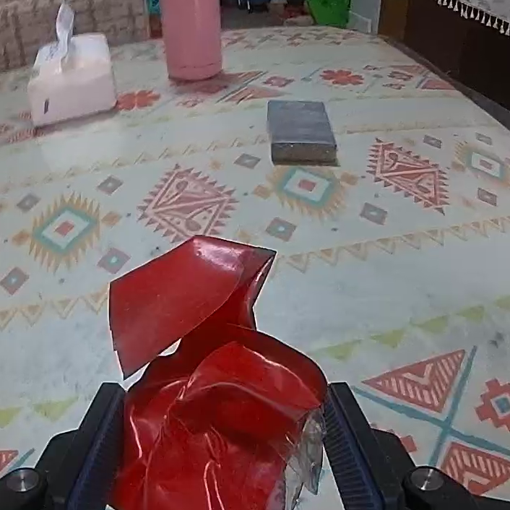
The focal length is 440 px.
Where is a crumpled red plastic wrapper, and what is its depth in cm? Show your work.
Location: (214, 433)
Opposite edges: (126, 394), (324, 396)
Apparent size = √((324 - 126)² + (396 - 394)²) = 198 px
Real size ≈ 5.2 cm
Distance = focal length × real size / apparent size = 440 × 5.2 / 198 = 11.6 cm
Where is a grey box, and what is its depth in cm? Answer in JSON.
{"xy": [300, 130], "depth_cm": 36.1}
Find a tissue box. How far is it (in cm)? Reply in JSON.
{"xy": [71, 79], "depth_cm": 40.4}
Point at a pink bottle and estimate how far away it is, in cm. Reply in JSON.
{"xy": [191, 7], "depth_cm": 42.2}
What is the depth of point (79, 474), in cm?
7.9
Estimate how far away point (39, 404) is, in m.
0.216
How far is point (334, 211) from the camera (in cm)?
31.4
